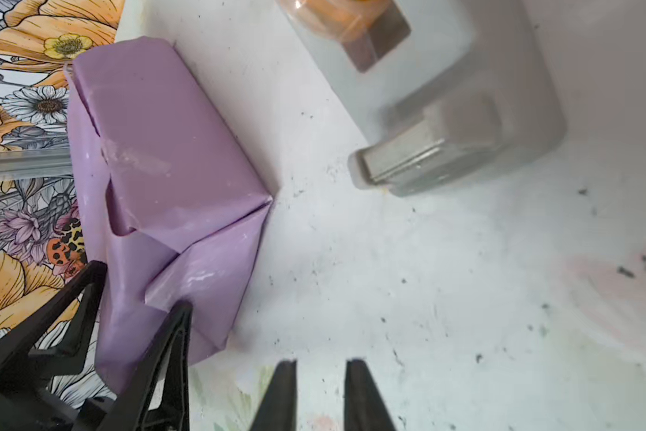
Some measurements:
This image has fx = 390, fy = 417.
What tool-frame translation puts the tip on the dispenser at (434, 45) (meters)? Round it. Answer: 0.03 m to the right, 0.07 m up and 0.04 m forward, relative to the hand.
